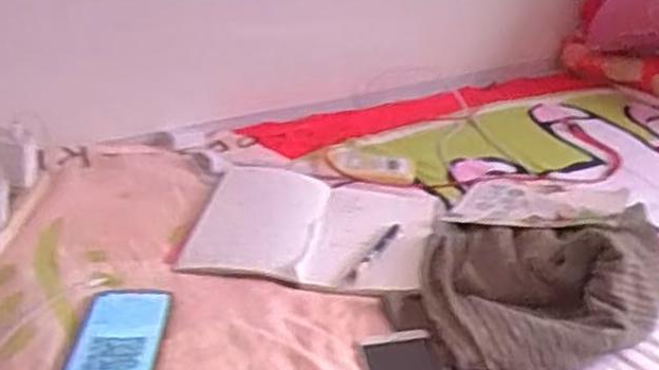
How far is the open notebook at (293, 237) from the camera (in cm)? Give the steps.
Edge pixels: (200, 215), (424, 246)
True size ≈ 27.6 cm
Apparent size = √((424 - 200)² + (246 - 215)²) = 226 px
Focal length ≈ 790 px
Depth = focal length × true size / apparent size = 790 × 27.6 / 226 = 96.5 cm
